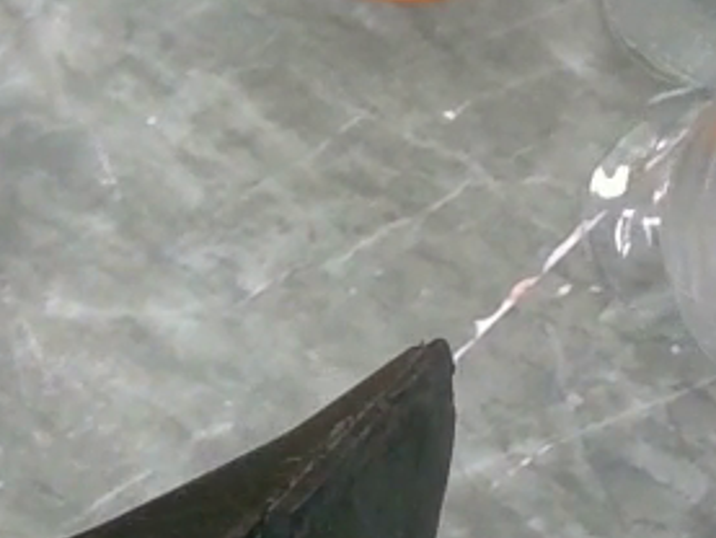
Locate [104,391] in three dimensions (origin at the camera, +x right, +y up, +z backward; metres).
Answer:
(-0.066, -0.033, -0.334)

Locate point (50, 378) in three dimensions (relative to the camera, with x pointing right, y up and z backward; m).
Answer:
(-0.080, -0.029, -0.335)

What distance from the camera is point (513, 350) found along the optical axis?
0.32 metres

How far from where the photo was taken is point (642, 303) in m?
0.32

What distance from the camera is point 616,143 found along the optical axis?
315 mm

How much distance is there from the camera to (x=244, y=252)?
1.075 feet

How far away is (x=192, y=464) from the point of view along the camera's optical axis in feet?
1.09

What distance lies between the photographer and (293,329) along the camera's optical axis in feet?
1.07

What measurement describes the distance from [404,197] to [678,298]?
0.08 meters

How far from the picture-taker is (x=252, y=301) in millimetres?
328

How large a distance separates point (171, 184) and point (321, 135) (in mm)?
42

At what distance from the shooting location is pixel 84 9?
1.078 ft

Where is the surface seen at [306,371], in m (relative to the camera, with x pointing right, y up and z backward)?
(-0.013, -0.028, -0.328)

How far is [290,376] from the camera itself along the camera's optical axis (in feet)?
1.08

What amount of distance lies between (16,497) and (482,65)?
172 millimetres

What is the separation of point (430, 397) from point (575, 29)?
0.669 feet

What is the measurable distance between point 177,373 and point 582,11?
151 millimetres

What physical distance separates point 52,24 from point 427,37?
0.10 metres
